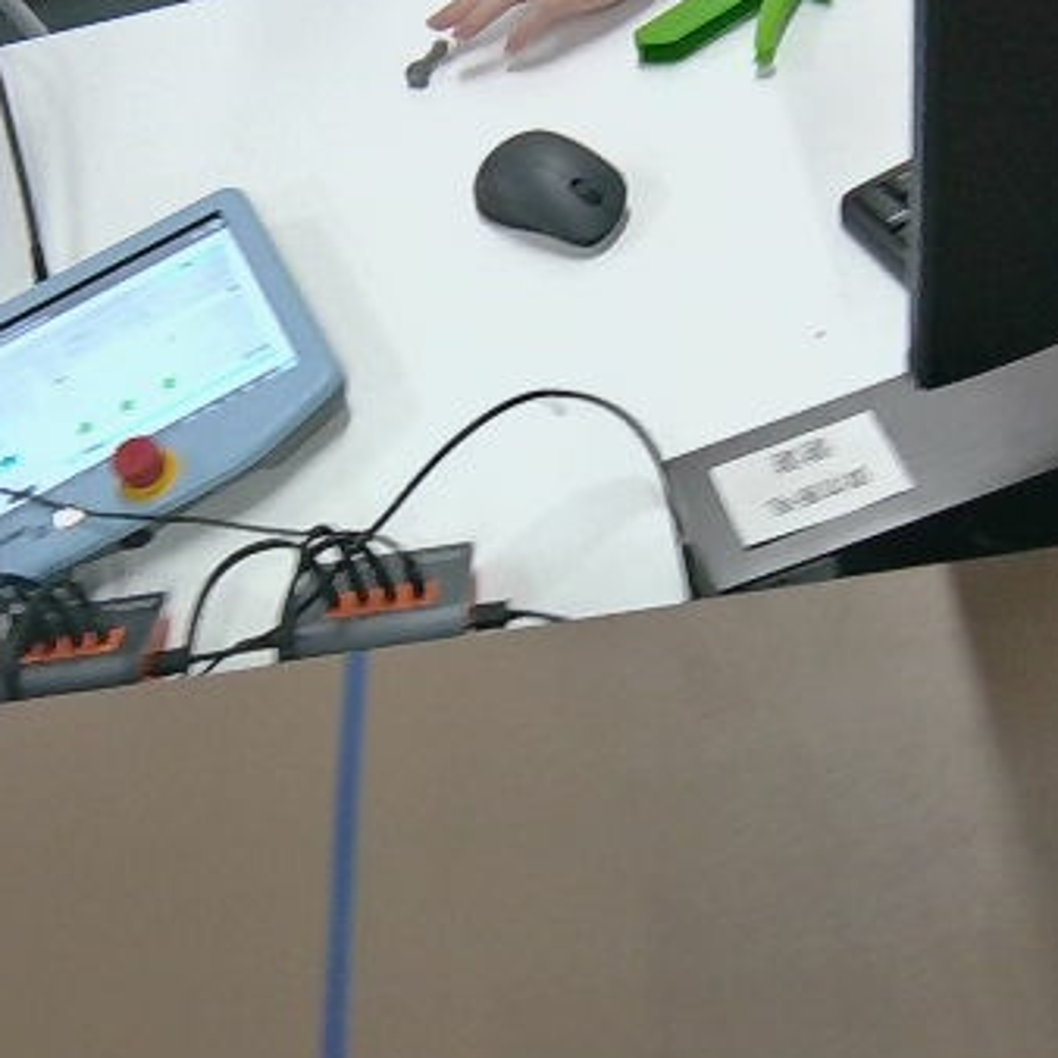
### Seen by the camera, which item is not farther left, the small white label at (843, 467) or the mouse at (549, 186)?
the small white label

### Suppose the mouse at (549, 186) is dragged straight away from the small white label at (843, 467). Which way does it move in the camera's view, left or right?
left

